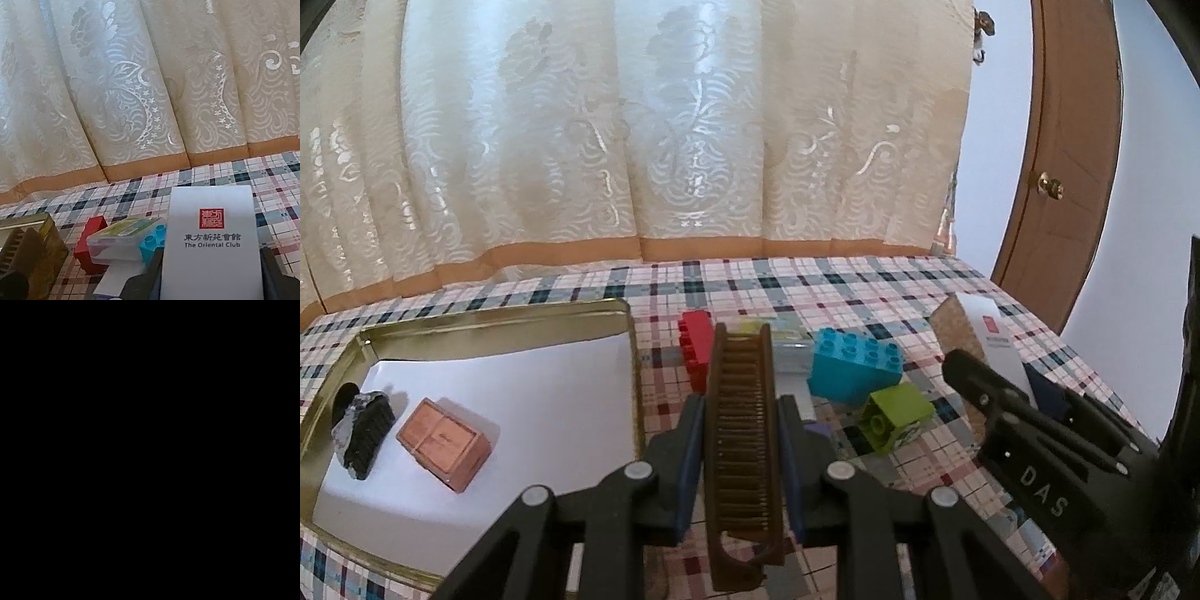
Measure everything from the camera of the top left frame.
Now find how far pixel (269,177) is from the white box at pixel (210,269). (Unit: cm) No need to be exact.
28
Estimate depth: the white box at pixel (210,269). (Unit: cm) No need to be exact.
9
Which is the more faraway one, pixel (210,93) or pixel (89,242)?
pixel (210,93)
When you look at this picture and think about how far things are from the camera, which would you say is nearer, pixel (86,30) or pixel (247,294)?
pixel (247,294)
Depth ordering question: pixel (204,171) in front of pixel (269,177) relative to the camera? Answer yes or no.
no
